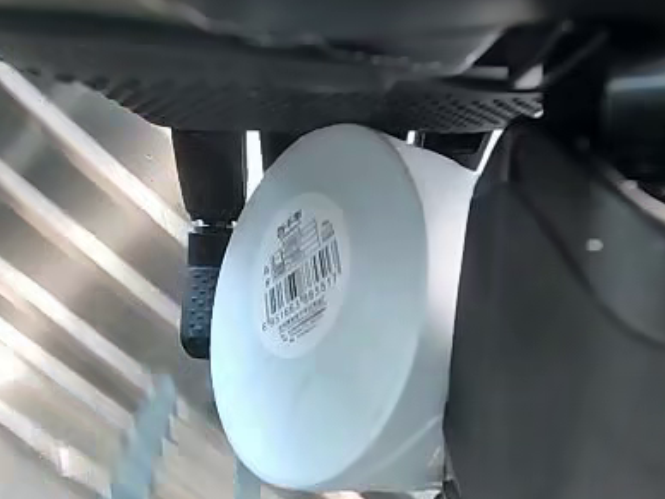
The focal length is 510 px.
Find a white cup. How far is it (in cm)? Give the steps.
Location: (340, 275)
Endpoints: (317, 489), (356, 128)
Size in the image = √((356 − 317)² + (489 − 128)²) = 363 px
True size ≈ 6.0 cm
Depth = focal length × true size ÷ size in the image = 510 × 6.0 ÷ 363 = 8.4 cm
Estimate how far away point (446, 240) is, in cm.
7.3
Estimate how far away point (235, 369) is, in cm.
10.2
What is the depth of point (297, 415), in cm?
8.5
